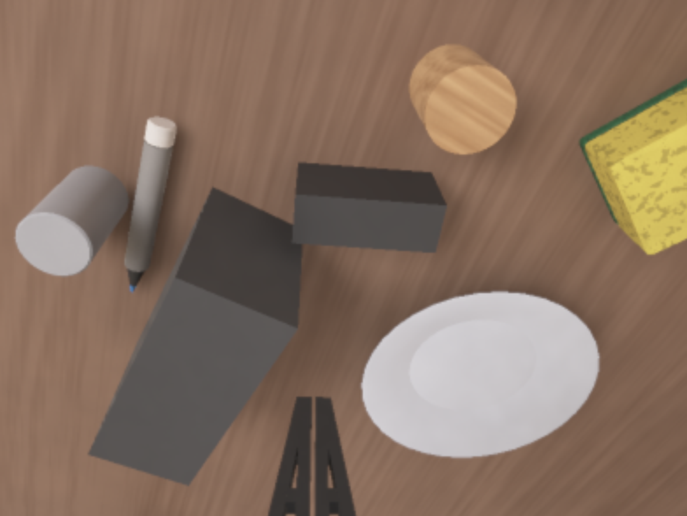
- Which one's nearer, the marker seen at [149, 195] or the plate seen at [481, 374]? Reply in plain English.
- The marker is closer to the camera.
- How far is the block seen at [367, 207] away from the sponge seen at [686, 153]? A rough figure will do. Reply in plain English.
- Approximately 14 centimeters.
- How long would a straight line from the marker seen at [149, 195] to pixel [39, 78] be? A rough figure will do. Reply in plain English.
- The distance is about 7 centimeters.
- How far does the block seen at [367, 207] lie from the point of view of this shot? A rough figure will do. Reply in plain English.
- Roughly 24 centimeters.
